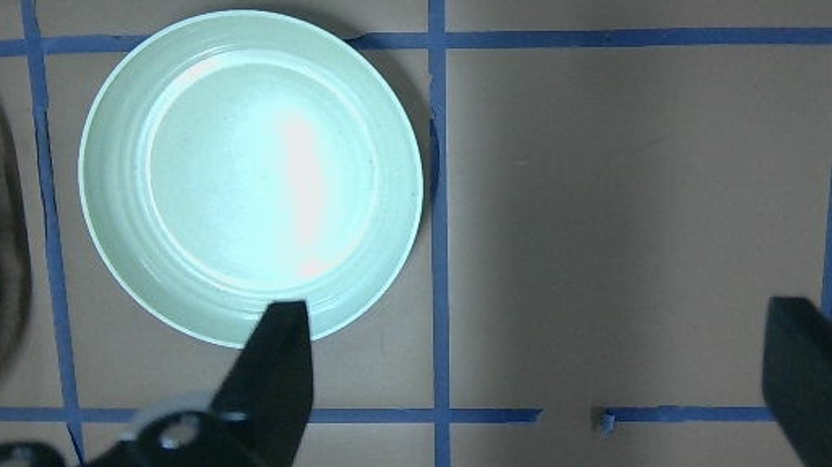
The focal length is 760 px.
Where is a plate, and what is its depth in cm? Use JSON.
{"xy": [250, 164], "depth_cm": 44.9}
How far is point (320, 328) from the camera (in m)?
0.448
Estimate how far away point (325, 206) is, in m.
0.452
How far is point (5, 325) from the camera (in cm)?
47.5
